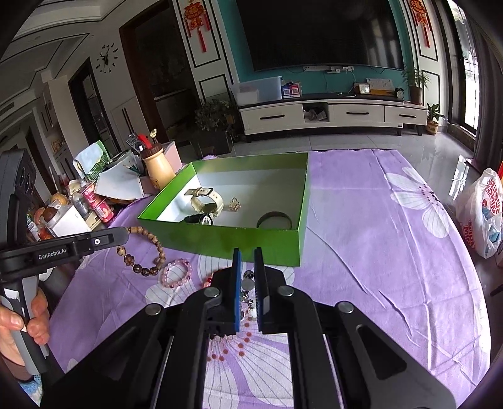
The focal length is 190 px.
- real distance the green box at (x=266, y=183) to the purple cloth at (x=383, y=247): 27.5 cm
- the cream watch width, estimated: 6.8 cm
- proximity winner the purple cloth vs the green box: the purple cloth
